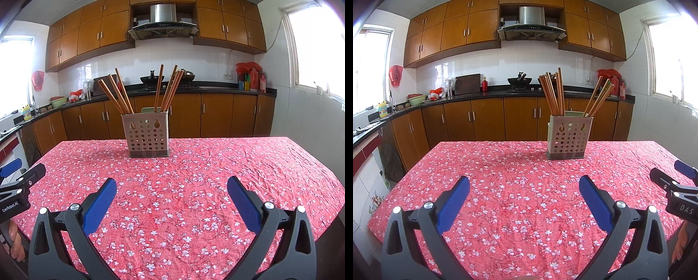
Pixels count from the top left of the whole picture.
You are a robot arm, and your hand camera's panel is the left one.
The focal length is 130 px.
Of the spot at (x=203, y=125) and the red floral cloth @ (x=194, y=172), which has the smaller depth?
Between the red floral cloth @ (x=194, y=172) and the spot at (x=203, y=125), the nearer to the camera turns out to be the red floral cloth @ (x=194, y=172).
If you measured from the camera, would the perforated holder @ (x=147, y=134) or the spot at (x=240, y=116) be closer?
In this photo, of the perforated holder @ (x=147, y=134) and the spot at (x=240, y=116), the one closer to the camera is the perforated holder @ (x=147, y=134).
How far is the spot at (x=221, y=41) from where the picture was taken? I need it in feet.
Looking through the camera, the spot at (x=221, y=41) is about 4.5 feet away.
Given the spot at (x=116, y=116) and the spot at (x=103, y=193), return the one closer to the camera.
Between the spot at (x=116, y=116) and the spot at (x=103, y=193), the lens is nearest to the spot at (x=103, y=193).
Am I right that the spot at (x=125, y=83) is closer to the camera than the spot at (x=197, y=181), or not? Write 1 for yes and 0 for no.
0
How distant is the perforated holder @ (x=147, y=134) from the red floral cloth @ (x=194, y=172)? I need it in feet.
As the crow flies, the red floral cloth @ (x=194, y=172) to the perforated holder @ (x=147, y=134) is 0.6 feet.
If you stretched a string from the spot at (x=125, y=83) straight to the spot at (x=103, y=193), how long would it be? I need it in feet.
The distance from the spot at (x=125, y=83) to the spot at (x=103, y=193) is 6.9 feet.
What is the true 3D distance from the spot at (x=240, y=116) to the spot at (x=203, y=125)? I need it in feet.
Between the spot at (x=240, y=116) and the spot at (x=203, y=125), the distance is 1.7 feet.
